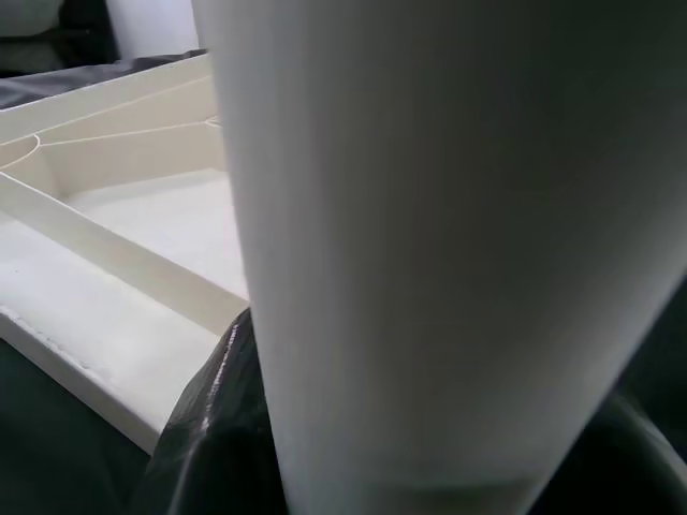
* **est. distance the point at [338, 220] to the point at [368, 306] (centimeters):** 1
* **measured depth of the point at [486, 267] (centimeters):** 5
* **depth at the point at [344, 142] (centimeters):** 5
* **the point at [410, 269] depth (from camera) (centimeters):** 5
